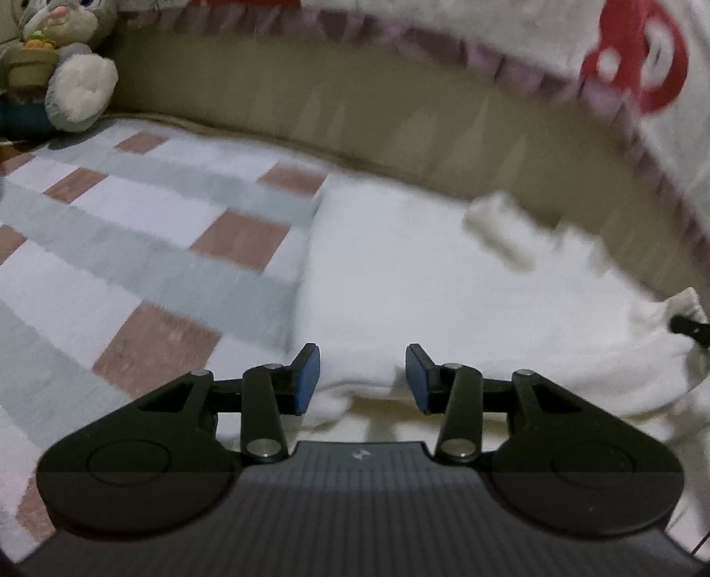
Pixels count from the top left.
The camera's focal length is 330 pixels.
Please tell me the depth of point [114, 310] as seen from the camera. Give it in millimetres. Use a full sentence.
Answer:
Seen from the camera, point [114, 310] lies at a depth of 192 millimetres.
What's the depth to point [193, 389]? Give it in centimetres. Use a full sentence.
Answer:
Point [193, 389] appears at a camera distance of 8.1 centimetres.
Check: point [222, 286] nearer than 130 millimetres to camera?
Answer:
no
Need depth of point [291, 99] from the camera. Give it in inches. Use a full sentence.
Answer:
The distance from the camera to point [291, 99] is 16.8 inches.
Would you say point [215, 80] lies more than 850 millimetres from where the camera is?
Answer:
no
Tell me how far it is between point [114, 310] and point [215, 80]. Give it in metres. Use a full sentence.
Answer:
The real-world distance between point [114, 310] and point [215, 80] is approximately 0.404 metres.
